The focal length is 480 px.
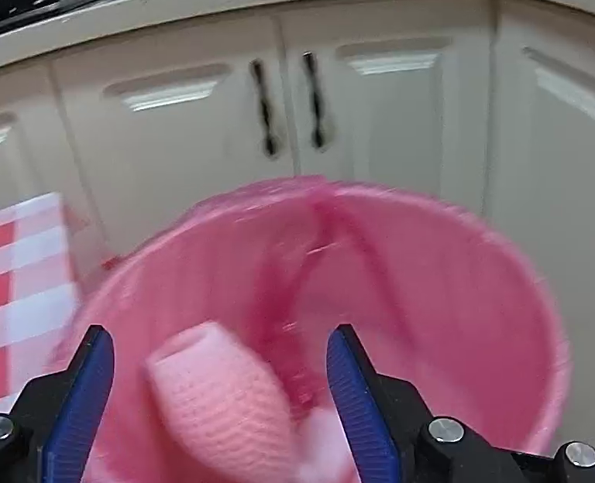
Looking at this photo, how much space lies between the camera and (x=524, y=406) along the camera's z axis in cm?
18.9

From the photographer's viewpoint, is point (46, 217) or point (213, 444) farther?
point (46, 217)

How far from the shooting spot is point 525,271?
0.223 metres

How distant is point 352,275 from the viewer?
33.1 cm

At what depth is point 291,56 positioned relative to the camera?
55.9cm

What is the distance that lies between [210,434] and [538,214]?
506mm

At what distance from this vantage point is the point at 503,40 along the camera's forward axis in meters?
0.554

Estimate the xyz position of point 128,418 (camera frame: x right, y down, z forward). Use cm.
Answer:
(-8.9, 9.8, 23.5)

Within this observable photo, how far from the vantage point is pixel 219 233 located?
0.988 ft

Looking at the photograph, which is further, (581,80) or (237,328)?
(581,80)

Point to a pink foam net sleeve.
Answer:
[224, 406]

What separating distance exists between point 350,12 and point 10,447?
1.896 feet

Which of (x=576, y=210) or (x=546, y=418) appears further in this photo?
(x=576, y=210)

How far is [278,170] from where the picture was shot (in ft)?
2.118

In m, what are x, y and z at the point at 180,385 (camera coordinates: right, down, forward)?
(-0.063, 0.081, 0.252)

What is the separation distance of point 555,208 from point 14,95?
27.80 inches

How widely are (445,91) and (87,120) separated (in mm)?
483

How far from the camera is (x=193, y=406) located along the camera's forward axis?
0.250 meters
